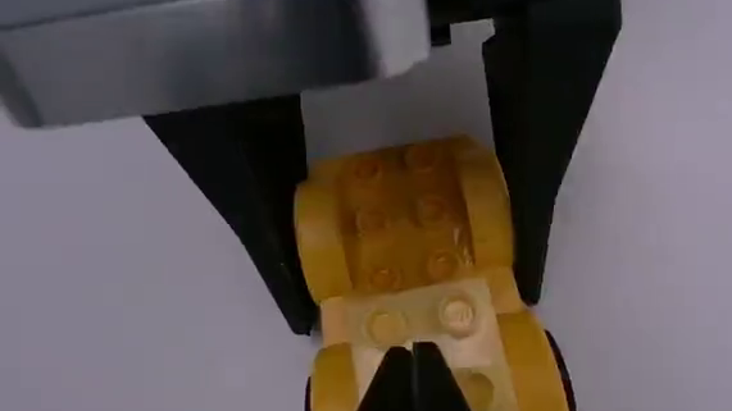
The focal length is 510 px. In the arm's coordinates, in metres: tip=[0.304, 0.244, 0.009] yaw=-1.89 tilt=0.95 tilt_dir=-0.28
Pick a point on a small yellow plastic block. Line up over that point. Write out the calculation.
Small yellow plastic block: at (405, 227)
Where the gripper would land: (426, 400)
Offset right in the picture ≈ -0.003 m
Offset up in the picture ≈ 0.037 m
Picture right, in the arm's axes = (cos(yaw), sin(yaw)) = (cos(-1.89), sin(-1.89)) = (-0.314, -0.949)
Picture up, in the arm's axes = (-sin(yaw), cos(yaw)) = (0.949, -0.314)
Move = offset right · picture right + offset up · picture up = -0.003 · (-0.314, -0.949) + 0.037 · (0.949, -0.314) = (0.036, -0.009) m
New position = tip + move = (0.304, 0.244) + (0.036, -0.009) = (0.340, 0.235) m
Distance to move = √(0.036² + (-0.009)²) = 0.037 m
Lined up before the move (within 0.02 m)? 0.037 ≥ 0.02, so no
